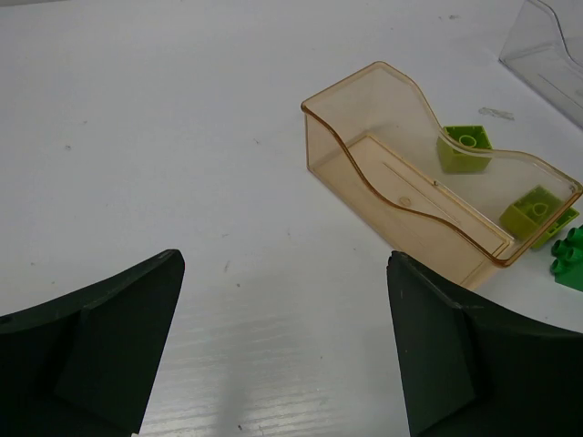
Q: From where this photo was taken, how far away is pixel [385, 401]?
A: 19.9 cm
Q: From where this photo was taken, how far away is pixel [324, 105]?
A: 25.4 cm
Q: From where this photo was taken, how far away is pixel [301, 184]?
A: 28.6 cm
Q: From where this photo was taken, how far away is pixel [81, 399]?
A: 8.4 cm
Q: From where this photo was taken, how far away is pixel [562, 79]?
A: 32.6 cm
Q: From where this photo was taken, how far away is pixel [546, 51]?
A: 32.6 cm
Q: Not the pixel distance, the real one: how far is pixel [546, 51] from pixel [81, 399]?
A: 42.3 cm
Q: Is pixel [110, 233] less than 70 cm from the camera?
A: yes
